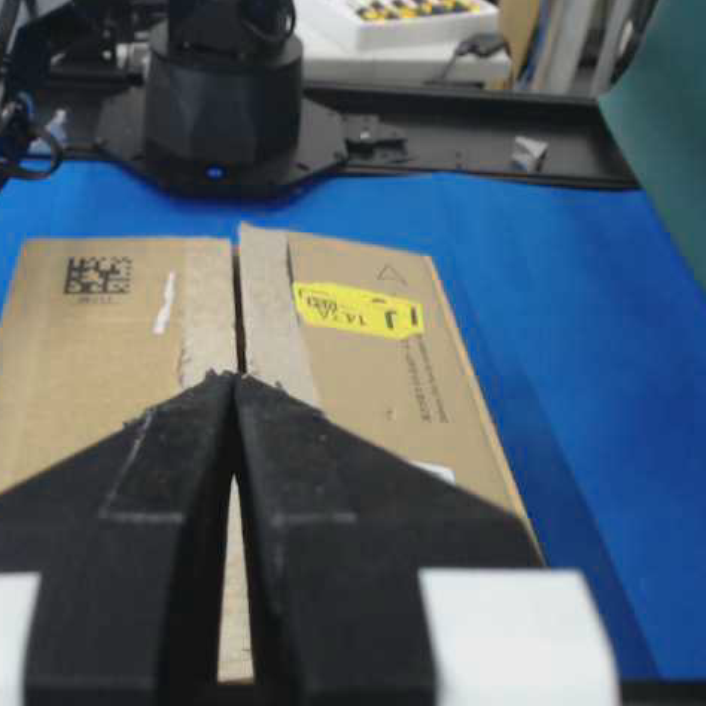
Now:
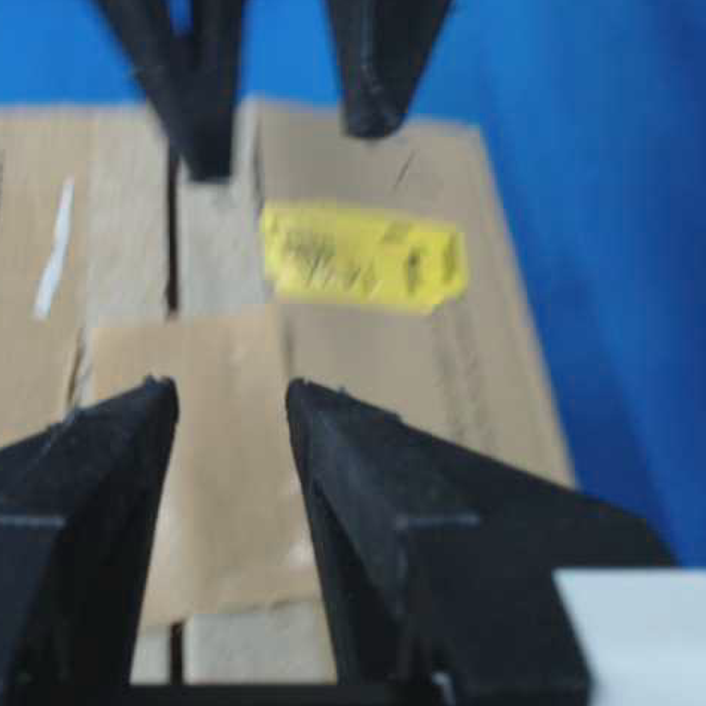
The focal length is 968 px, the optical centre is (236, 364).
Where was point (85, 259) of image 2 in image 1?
[184, 308]
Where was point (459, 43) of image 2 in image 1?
[431, 248]
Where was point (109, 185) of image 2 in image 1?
[197, 272]
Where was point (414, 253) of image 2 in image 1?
[390, 311]
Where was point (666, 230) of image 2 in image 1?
[588, 361]
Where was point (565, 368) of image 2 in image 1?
[515, 442]
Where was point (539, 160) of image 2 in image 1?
[492, 318]
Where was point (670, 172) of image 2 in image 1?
[591, 327]
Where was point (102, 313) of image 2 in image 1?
[195, 333]
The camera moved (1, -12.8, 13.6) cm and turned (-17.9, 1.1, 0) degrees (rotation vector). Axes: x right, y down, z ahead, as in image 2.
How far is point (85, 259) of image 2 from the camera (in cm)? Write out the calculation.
Same point in image 1: (184, 308)
Lens distortion: small
With the camera's turn undone = (184, 308) rotated by (17.9, -1.1, 0) degrees = (161, -12)
Parallax in y = -12 - 259 = -271 px
Pixels from centre = -12 - 364 = -376 px
Depth = (focal length * move down - pixels from centre * move ahead) / parallax = (968 * (-12.8) - (-376) * 13.6) / (-271) = (-12390.4 - (-5113.6)) / (-271) = -7276.8 / (-271) = 26.9 cm
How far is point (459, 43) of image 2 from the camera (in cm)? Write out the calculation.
Same point in image 1: (431, 248)
Lens distortion: small
With the camera's turn undone = (431, 248) rotated by (17.9, -1.1, 0) degrees = (429, -81)
Parallax in y = -81 - 43 = -124 px
Pixels from centre = -81 - 364 = -445 px
Depth = (focal length * move down - pixels from centre * move ahead) / parallax = (968 * (-12.8) - (-445) * 13.6) / (-124) = (-12390.4 - (-6052)) / (-124) = -6338.4 / (-124) = 51.1 cm
